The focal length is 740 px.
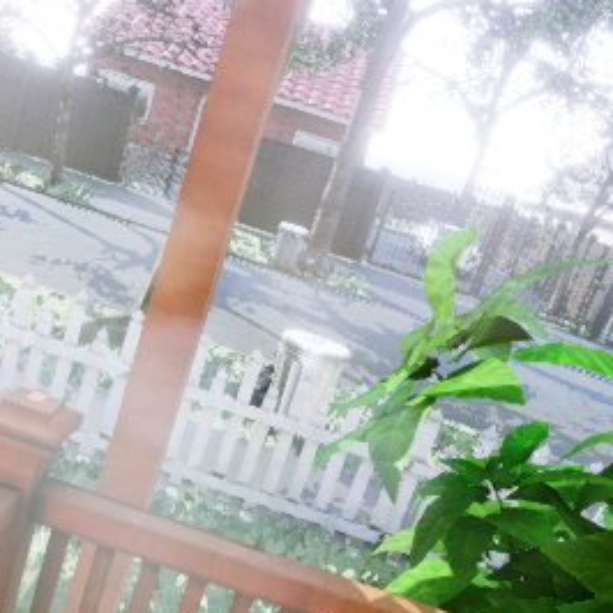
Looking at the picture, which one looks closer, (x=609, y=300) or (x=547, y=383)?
(x=547, y=383)

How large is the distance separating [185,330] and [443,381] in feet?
3.37

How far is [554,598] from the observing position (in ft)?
9.10

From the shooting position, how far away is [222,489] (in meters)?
5.11

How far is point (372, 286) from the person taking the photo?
1773 centimetres

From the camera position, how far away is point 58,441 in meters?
1.31

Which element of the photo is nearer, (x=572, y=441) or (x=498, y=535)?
(x=498, y=535)

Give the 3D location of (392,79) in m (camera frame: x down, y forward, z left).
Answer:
(-8.03, 26.90, -2.94)

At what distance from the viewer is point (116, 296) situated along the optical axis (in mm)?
10110

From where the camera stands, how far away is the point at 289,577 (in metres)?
1.39

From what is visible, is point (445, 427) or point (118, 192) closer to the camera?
point (445, 427)

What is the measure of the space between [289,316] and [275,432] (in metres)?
5.53

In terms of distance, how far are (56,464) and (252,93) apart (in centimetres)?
373

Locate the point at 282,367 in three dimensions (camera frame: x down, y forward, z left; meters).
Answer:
(0.57, 6.75, 0.25)

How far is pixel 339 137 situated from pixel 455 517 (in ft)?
76.2

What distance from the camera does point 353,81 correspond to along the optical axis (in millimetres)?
26058

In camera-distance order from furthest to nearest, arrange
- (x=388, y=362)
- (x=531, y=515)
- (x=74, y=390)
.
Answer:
1. (x=388, y=362)
2. (x=74, y=390)
3. (x=531, y=515)

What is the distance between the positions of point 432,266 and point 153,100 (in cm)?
2365

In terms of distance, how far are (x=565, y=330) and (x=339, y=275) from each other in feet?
23.4

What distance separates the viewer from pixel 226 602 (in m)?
4.09

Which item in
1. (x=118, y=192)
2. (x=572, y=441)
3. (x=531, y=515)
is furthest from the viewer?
(x=118, y=192)

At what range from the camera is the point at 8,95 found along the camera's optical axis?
1971 cm

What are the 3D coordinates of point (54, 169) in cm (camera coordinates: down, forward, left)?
(-323, 1713, 603)
